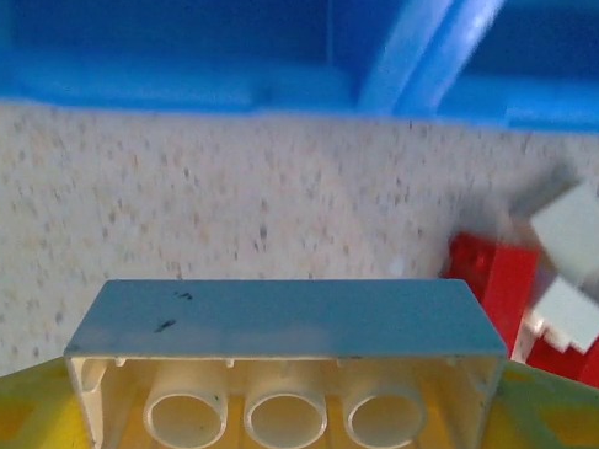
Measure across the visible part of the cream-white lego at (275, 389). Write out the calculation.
Actual size ≈ 6.4 cm
Opposite edges: (75, 389), (495, 389)
Size in pixels = 495 - 75 = 420 px
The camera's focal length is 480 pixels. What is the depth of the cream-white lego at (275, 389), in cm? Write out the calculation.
Distance from the camera = focal length × actual size / size in pixels = 480 × 6.4 / 420 = 7.3 cm
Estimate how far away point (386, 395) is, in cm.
7.6
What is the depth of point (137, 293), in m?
0.084
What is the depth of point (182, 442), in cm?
7.8
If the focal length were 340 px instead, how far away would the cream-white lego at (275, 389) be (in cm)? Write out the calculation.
Distance from the camera = focal length × actual size / size in pixels = 340 × 6.4 / 420 = 5.2 cm
